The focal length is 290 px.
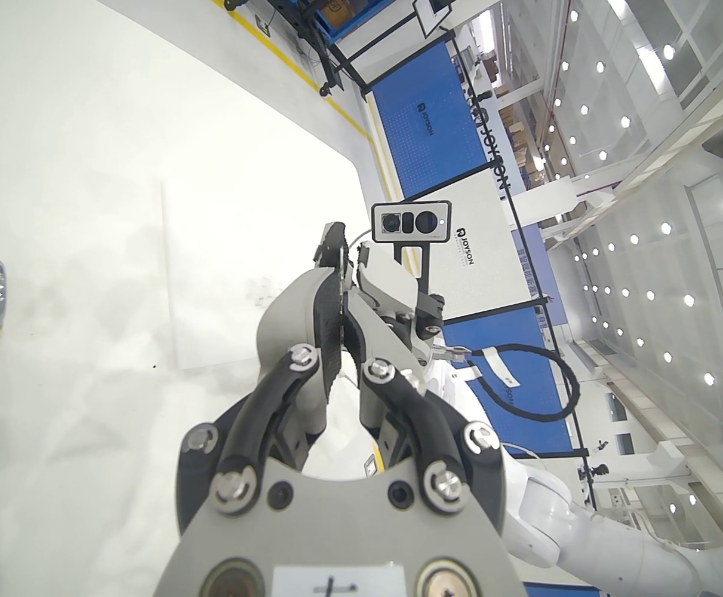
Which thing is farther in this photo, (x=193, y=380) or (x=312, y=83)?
(x=312, y=83)

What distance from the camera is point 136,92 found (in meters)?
0.27

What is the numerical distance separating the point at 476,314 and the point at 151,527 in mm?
3215

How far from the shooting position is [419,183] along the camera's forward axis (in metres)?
3.21

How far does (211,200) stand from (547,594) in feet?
15.33

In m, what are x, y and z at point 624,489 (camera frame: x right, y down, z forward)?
(4.134, 2.993, 4.241)

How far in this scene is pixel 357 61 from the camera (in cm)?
299.3

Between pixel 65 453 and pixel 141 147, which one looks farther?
pixel 141 147

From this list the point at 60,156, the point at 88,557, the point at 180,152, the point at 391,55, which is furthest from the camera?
the point at 391,55

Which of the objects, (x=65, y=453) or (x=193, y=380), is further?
(x=193, y=380)

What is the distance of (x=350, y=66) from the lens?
2.92 m

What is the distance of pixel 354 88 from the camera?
310.8 cm

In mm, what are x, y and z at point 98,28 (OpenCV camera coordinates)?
(-264, -271, 240)

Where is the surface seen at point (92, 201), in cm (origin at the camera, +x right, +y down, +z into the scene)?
(-22.9, -8.3, 22.1)

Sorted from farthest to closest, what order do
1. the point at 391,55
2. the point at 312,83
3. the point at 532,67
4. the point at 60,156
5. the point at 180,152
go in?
the point at 532,67, the point at 391,55, the point at 312,83, the point at 180,152, the point at 60,156

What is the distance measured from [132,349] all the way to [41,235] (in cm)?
10.9

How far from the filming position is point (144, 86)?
10.95 inches

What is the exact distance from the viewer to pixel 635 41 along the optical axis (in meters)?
3.46

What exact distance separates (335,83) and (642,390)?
6725 millimetres

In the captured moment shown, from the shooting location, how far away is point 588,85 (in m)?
4.75

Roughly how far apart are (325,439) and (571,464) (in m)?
3.65

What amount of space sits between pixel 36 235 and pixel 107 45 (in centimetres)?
21.9

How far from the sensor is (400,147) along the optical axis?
3241 millimetres
